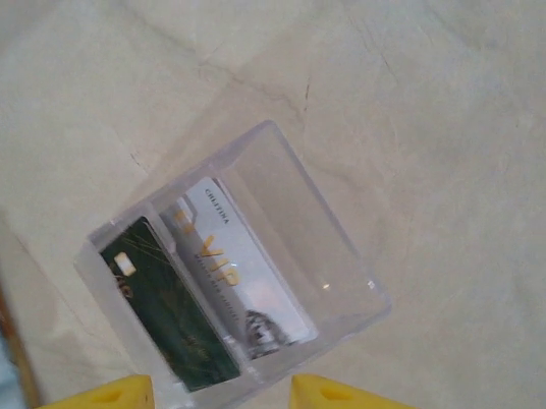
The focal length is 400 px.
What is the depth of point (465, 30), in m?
0.26
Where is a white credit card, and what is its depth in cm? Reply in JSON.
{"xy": [218, 251], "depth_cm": 19.1}
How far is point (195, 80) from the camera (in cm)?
24.2
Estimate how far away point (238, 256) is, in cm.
18.6
